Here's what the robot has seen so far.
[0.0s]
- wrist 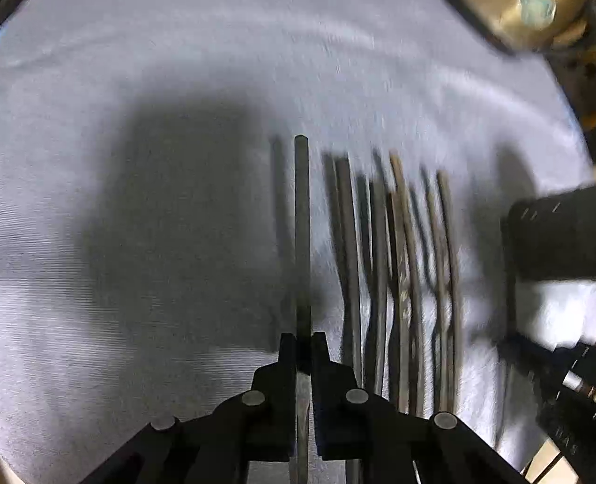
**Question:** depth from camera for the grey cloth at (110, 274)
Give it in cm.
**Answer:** 11.3

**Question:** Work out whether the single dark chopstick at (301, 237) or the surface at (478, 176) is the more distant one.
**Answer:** surface at (478, 176)

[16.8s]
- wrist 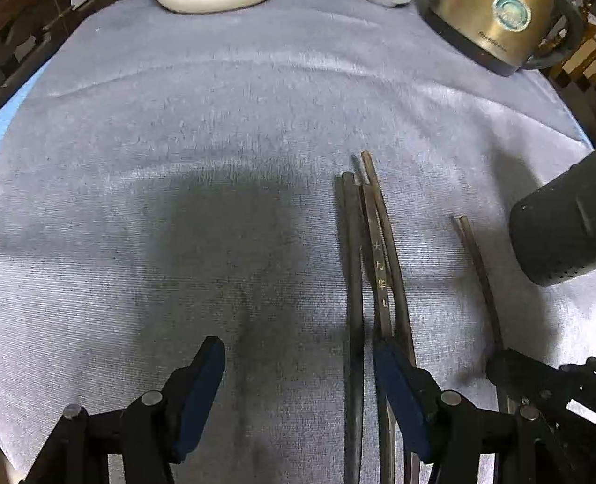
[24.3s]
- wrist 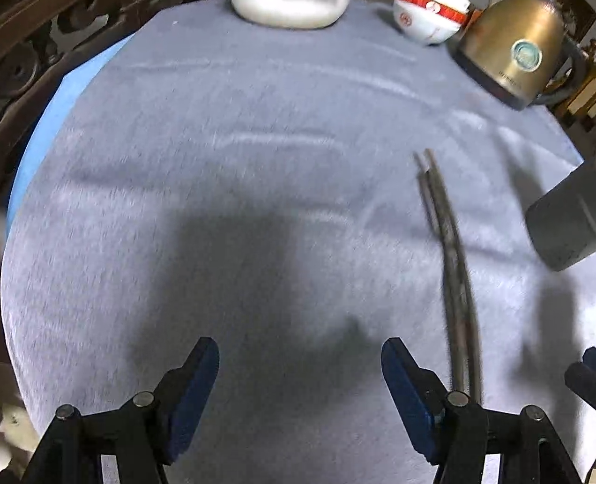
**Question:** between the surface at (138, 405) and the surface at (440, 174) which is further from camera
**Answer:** surface at (440, 174)

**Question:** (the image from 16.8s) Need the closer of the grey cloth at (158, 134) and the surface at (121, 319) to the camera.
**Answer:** surface at (121, 319)

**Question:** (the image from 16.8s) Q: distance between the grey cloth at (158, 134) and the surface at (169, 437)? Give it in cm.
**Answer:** 17.2

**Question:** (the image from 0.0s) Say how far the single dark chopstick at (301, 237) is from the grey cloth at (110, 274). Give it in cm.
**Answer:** 9.4

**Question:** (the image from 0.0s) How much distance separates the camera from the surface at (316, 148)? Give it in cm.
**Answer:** 14.8

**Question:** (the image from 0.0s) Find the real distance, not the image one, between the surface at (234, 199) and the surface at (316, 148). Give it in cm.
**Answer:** 5.1

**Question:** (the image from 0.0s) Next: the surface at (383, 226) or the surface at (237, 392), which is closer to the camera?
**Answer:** surface at (237, 392)

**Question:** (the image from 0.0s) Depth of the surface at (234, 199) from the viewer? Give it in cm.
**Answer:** 13.4

